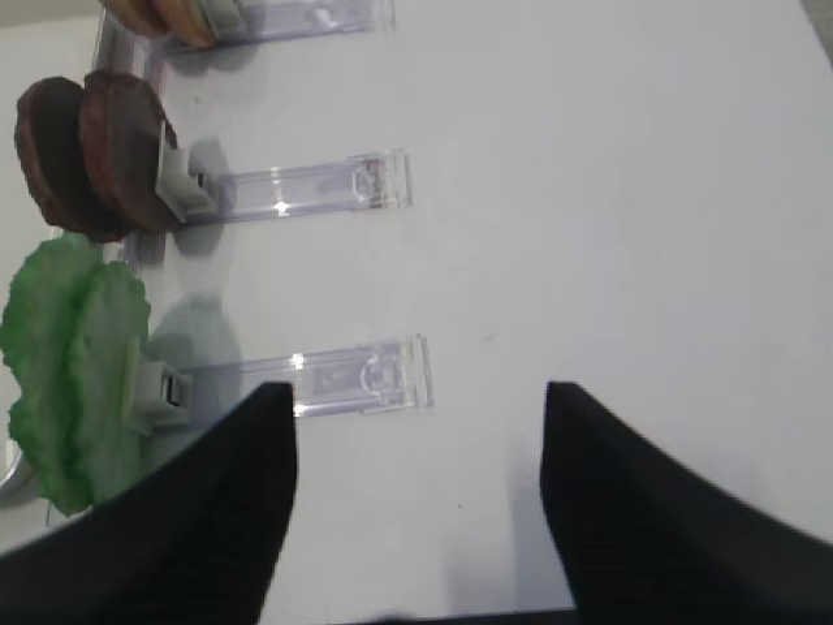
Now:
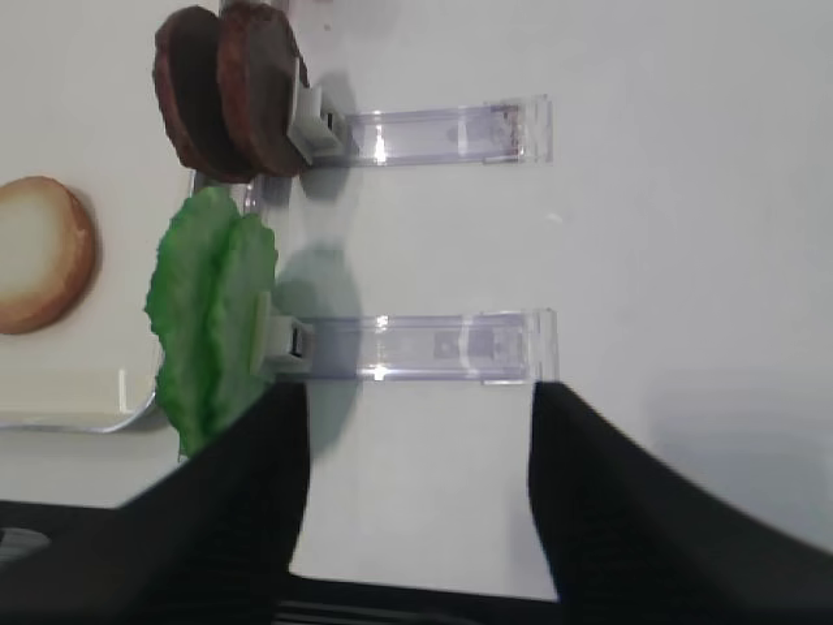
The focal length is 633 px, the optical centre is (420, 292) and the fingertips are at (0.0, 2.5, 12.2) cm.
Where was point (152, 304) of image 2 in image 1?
[5, 335]
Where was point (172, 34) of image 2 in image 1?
[34, 100]
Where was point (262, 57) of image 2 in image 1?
[126, 120]
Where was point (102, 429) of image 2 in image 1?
out of view
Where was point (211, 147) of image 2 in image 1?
[78, 206]
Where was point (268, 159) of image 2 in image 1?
[136, 213]
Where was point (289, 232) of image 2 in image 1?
[164, 288]
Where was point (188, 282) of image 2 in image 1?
[45, 318]
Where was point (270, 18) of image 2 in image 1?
[133, 86]
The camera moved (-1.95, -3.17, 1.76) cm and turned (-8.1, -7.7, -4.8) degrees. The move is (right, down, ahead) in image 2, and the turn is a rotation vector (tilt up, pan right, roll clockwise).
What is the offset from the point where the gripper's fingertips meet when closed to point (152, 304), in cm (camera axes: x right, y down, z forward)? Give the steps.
In image 1: (5, 335)
Lens distortion: small
Without the rotation = (5, 335) rotated by (8.1, 7.7, 4.8) degrees = (118, 216)
Parallax in y = 216 - 304 = -88 px
Pixels from centre = 216 - 292 = -76 px
Depth = (focal length * move down - pixels from centre * move ahead) / parallax = (633 * (-3.17) - (-76) * 1.76) / (-88) = (-2006.61 - (-133.76)) / (-88) = -1872.85 / (-88) = 21.3 cm
Right of the camera = (x - centre x) * depth / focal length = (152 - 420) * 21.3 / 633 = -9.0 cm
Down from the camera = (y - centre y) * depth / focal length = (304 - 292) * 21.3 / 633 = 0.4 cm
From the fingertips = (right, down, depth) - fingertips = (-9.0, 0.4, 21.3) - (0.0, 2.5, 12.2) = (-9.0, -2.1, 9.1) cm
Is that point where the fingertips would close? no
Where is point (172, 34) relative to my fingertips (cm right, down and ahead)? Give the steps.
In image 1: (34, 100)
Lens distortion: small
Without the rotation = (34, 100) rotated by (8.1, 7.7, 4.8) degrees = (145, -14)
Parallax in y = -14 - 34 = -48 px
Pixels from centre = -14 - 292 = -306 px
Depth = (focal length * move down - pixels from centre * move ahead) / parallax = (633 * (-3.17) - (-306) * 1.76) / (-48) = (-2006.61 - (-538.56)) / (-48) = -1468.05 / (-48) = 30.6 cm
Right of the camera ~ -11.8 cm
Down from the camera ~ -12.3 cm
From the fingertips = (right, down, depth) - fingertips = (-11.8, -12.3, 30.6) - (0.0, 2.5, 12.2) = (-11.8, -14.8, 18.4) cm
Is that point where the fingertips would close? no
